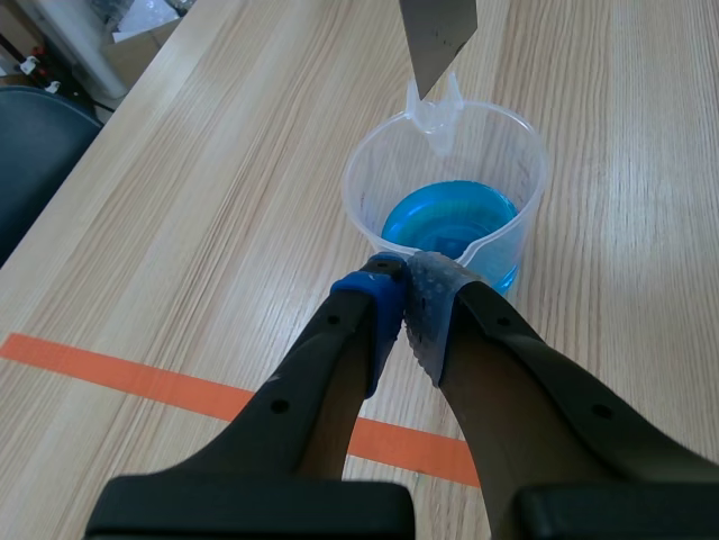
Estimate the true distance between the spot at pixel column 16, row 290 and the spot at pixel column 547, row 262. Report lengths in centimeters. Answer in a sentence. The vector from the spot at pixel column 16, row 290 to the spot at pixel column 547, row 262 has a length of 41.9 cm.
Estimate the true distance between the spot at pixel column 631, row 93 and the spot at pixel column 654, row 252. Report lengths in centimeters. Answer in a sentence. The vector from the spot at pixel column 631, row 93 to the spot at pixel column 654, row 252 has a length of 13.7 cm.
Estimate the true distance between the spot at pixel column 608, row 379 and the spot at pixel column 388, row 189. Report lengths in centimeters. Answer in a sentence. The vector from the spot at pixel column 608, row 379 to the spot at pixel column 388, row 189 has a length of 15.1 cm.
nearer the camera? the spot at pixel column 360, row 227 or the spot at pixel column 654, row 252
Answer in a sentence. Comparing the spot at pixel column 360, row 227 with the spot at pixel column 654, row 252, the nearer to the camera is the spot at pixel column 360, row 227.
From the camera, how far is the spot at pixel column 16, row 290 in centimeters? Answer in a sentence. From the viewpoint of this photo, the spot at pixel column 16, row 290 is 37.1 cm away.
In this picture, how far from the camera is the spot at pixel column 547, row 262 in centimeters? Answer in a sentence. The distance from the camera to the spot at pixel column 547, row 262 is 26.1 cm.
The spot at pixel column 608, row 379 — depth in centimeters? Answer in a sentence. As far as I can tell, the spot at pixel column 608, row 379 is 22.0 cm from the camera.
